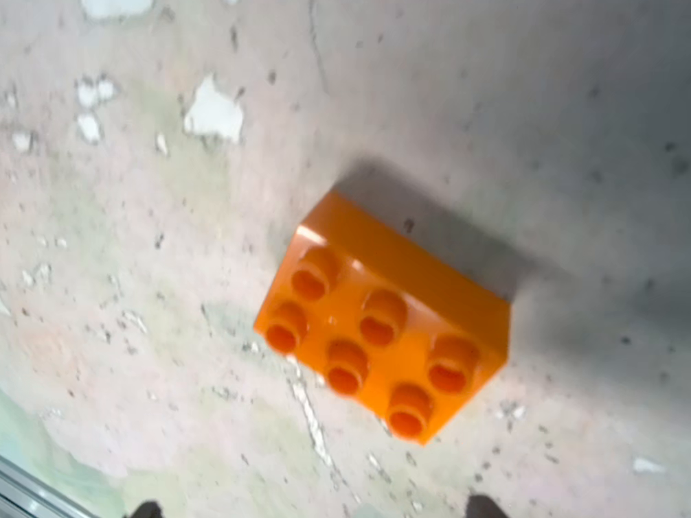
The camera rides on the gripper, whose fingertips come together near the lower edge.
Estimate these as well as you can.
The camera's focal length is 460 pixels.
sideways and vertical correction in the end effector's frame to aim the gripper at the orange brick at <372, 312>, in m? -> right: 0.013 meters, then up: 0.038 meters
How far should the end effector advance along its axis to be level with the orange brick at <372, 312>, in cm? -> 1.3 centimeters
